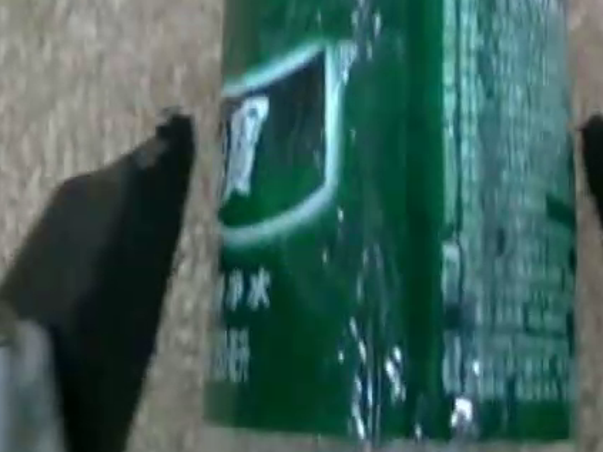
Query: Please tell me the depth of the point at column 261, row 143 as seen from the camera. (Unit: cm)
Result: 10.4
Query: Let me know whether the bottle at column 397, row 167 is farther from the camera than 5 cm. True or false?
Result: True
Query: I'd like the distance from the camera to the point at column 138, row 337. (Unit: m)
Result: 0.108
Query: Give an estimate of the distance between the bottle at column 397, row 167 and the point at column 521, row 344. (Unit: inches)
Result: 1.0
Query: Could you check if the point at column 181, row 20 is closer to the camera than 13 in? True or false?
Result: True
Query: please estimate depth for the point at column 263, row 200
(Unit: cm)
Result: 10.3
